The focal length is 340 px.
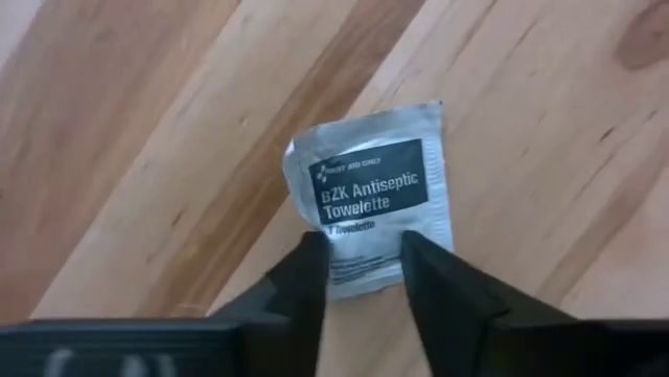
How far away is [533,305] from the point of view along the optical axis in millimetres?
62

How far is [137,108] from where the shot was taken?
0.232 feet

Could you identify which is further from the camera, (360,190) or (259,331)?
(360,190)

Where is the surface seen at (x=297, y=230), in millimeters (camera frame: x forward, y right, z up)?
(79, -9, -9)

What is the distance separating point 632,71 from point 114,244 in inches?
4.70

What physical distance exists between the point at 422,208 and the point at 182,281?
0.06m

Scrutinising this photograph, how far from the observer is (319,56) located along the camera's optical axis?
0.236ft

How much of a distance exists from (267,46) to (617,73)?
3.03 inches

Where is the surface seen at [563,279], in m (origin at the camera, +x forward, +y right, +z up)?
(0.083, 0.056, -0.022)

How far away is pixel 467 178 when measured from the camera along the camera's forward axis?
0.08 meters

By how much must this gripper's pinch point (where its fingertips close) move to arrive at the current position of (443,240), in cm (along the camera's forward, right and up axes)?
(-2.6, 1.6, 0.7)

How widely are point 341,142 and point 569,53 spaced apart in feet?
0.18

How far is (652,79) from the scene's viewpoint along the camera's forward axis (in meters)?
0.07

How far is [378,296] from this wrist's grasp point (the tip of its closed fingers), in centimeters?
2.7

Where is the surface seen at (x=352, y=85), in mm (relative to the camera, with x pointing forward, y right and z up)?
(73, 3, 23)

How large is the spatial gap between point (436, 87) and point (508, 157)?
2.3 cm

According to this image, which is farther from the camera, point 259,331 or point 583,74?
point 583,74

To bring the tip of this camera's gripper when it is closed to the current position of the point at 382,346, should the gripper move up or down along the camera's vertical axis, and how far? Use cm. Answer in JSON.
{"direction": "down", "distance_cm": 2.0}

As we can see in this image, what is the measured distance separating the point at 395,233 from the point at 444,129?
27 mm

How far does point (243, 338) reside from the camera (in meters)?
0.04

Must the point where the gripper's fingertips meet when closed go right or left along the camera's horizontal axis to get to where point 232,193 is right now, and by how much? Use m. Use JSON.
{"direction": "left", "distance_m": 0.033}

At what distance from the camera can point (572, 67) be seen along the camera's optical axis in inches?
2.90

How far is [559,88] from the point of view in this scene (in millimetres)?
76

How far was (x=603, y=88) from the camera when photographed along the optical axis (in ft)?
0.24
